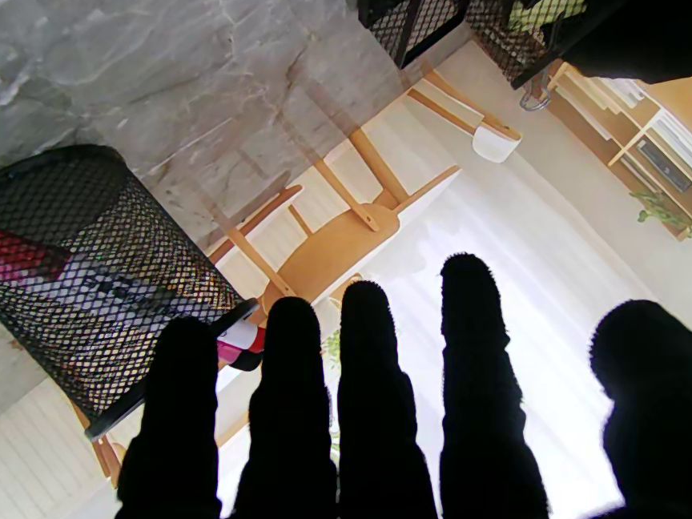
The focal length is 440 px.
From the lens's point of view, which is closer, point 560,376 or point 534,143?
point 560,376

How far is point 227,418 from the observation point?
474mm

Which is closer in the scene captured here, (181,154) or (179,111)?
(179,111)

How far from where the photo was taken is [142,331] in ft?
0.634

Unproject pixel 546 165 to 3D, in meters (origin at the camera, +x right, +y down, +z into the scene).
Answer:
(0.230, -0.108, 0.478)

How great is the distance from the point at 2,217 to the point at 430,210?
0.375 meters

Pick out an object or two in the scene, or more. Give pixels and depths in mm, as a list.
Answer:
- pen cup [77,283]: 191 mm

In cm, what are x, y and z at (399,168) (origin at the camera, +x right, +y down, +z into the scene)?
(6.2, -10.3, 49.4)

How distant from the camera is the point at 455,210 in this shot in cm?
47.6

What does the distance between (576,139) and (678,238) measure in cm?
15.9

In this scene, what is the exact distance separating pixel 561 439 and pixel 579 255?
0.633 ft

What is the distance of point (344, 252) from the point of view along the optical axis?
476mm

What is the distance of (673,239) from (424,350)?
307mm

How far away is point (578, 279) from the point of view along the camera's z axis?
0.447m

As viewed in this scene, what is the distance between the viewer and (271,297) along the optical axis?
484 millimetres

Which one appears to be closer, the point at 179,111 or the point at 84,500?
the point at 179,111

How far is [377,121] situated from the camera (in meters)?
0.510

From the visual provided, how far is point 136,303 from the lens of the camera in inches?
7.71
